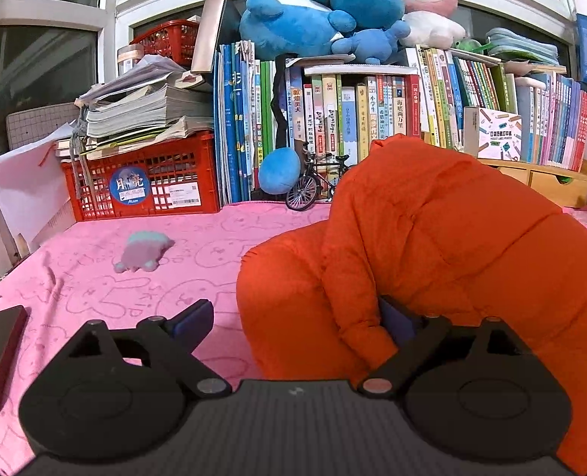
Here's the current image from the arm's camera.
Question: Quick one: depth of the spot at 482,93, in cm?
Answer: 42.1 cm.

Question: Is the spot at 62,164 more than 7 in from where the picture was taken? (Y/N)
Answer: Y.

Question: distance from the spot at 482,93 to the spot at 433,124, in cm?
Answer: 14.2 cm.

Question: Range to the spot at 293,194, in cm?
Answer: 45.4 cm.

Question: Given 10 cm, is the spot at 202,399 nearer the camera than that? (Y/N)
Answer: Y.

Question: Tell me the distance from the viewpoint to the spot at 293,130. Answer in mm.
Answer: 454 mm.

